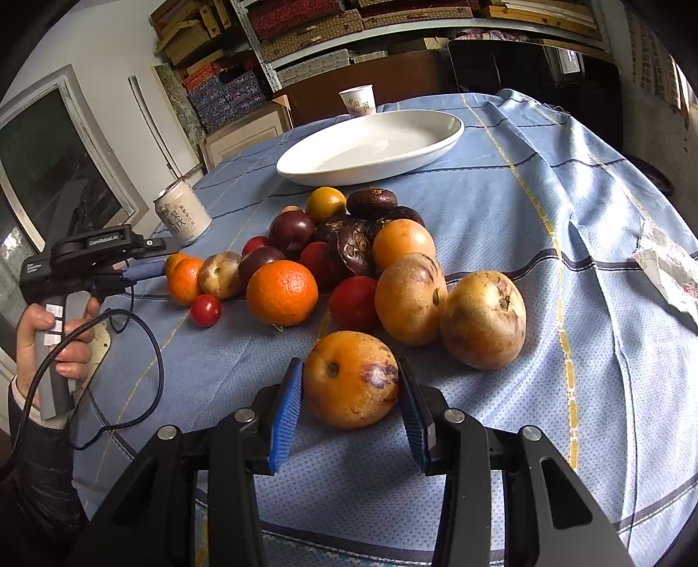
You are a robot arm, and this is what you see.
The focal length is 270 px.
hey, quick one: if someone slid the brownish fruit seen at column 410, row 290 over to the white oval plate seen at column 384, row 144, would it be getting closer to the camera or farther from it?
farther

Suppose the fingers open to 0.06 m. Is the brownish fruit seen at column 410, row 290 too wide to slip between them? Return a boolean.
false

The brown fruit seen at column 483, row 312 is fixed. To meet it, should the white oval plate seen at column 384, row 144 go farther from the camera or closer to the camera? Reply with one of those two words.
closer

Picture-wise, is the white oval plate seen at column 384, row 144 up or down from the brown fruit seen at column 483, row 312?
up

